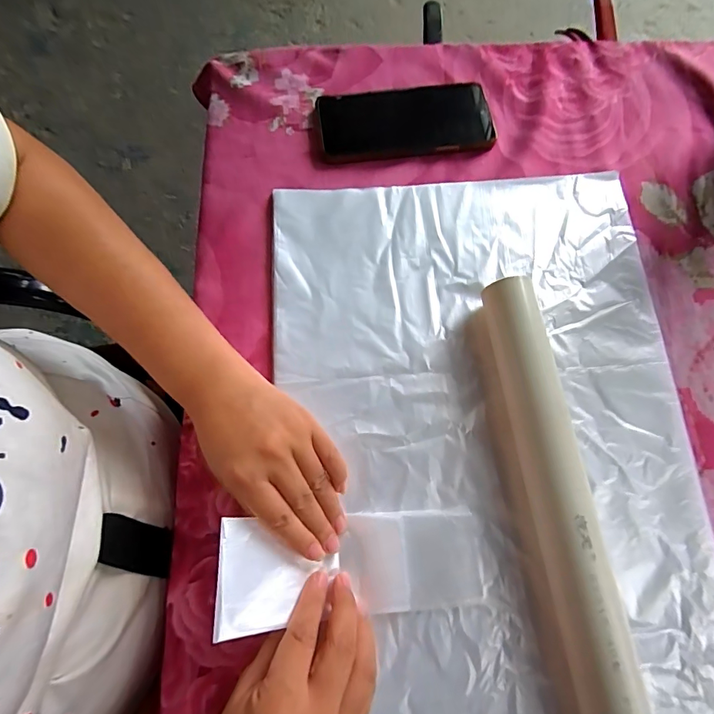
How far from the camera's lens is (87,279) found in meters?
0.271

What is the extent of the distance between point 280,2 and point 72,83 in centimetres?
59.7

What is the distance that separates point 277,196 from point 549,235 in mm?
238

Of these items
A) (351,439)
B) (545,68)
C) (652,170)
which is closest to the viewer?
(351,439)

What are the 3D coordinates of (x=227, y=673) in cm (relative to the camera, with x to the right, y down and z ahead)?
(-8.3, 20.4, 27.1)

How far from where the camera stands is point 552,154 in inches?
14.96

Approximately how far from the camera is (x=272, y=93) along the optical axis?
0.415 m

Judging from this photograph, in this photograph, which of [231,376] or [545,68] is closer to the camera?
[231,376]

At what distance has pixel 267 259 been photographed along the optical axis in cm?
36.3

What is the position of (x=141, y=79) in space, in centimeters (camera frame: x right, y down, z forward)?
(-56.8, -73.6, 115.3)

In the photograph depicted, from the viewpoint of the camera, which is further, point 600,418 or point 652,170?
point 652,170

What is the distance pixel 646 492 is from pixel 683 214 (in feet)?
0.809

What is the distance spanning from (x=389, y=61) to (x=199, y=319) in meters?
0.333

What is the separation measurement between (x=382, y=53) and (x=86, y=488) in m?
0.466

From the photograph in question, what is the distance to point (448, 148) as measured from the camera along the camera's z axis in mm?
381

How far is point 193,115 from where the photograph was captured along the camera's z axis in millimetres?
1097

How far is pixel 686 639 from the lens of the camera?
25.9 cm

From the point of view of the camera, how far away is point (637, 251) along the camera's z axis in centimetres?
34.4

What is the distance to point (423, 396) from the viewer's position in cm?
31.6

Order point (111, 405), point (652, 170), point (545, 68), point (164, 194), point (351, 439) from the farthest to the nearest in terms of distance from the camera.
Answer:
point (164, 194)
point (545, 68)
point (652, 170)
point (111, 405)
point (351, 439)

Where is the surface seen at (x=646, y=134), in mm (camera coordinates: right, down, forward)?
(275, -210, 388)

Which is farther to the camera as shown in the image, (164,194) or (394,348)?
(164,194)

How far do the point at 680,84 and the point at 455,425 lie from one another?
1.371 feet
